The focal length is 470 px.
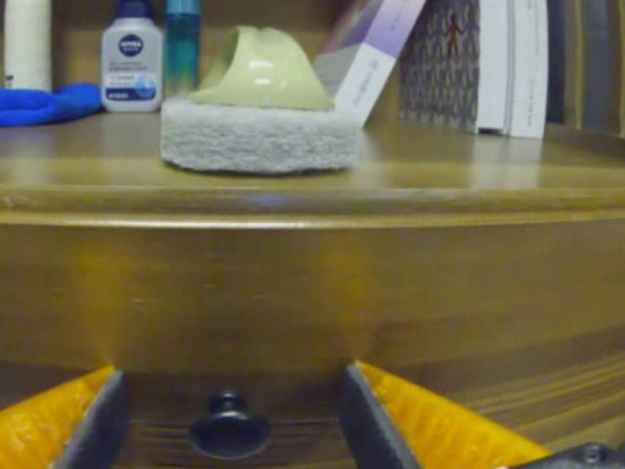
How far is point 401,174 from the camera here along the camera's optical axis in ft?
0.542

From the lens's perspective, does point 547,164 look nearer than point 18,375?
No

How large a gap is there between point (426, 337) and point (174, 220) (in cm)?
9.5

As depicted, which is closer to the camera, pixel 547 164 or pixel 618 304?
pixel 618 304

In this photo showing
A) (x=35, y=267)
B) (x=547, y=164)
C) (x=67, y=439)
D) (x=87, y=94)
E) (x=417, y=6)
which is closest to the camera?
(x=67, y=439)

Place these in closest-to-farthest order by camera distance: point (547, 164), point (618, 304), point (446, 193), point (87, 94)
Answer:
point (446, 193) < point (618, 304) < point (547, 164) < point (87, 94)

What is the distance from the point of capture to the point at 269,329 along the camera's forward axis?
14.1 centimetres

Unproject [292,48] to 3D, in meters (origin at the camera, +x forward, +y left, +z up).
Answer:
(0.158, 0.005, 0.077)

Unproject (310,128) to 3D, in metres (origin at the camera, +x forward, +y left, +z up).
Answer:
(0.148, 0.000, 0.039)

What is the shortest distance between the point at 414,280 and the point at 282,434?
0.270 feet

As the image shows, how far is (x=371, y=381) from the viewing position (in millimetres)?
143

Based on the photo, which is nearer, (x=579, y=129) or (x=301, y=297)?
(x=301, y=297)

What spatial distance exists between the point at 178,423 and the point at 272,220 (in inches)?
3.64

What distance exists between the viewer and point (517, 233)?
146mm

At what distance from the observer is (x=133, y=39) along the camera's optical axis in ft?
1.218

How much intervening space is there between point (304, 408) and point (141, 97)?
14.15 inches

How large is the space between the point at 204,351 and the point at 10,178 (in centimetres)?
9.0

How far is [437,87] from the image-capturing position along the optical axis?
1.290ft

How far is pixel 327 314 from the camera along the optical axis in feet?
0.470

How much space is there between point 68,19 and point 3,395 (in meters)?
0.421

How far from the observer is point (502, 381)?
0.172 meters

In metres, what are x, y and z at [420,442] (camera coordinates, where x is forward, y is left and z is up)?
(0.105, -0.029, -0.060)

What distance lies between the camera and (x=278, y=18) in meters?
0.421
